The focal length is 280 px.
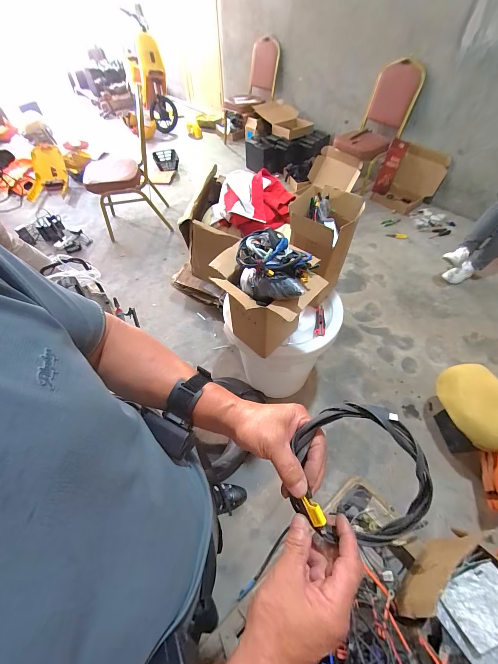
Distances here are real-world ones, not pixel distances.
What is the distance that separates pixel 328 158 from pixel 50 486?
2697 mm

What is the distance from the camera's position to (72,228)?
2.150 metres

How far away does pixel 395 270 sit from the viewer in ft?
6.374

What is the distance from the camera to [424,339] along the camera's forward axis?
1572 mm

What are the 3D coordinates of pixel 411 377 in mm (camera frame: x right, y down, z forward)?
(867, 238, 1467)

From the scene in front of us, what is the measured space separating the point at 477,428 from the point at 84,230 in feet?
8.721

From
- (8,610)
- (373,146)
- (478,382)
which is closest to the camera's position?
(8,610)

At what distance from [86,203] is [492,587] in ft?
10.145

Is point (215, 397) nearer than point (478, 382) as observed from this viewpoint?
Yes

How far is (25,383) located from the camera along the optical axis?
0.587 ft

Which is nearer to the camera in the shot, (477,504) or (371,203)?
(477,504)

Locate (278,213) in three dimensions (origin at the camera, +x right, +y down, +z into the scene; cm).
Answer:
(13.3, -52.7, 123.1)

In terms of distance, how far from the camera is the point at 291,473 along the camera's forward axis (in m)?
0.290

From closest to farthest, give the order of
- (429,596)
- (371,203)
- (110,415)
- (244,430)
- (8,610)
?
(8,610)
(110,415)
(244,430)
(429,596)
(371,203)

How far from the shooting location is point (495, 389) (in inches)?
41.54

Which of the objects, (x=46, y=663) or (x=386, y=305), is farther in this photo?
(x=386, y=305)

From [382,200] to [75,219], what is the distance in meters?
2.584

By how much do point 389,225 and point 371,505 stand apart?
6.764ft

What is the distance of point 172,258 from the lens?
6.806 feet

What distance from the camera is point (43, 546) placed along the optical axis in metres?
0.162

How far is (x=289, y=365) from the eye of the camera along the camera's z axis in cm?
102.6

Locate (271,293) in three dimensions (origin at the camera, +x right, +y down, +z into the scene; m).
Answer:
(0.058, -0.102, 0.729)

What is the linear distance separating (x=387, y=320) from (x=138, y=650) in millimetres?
1772
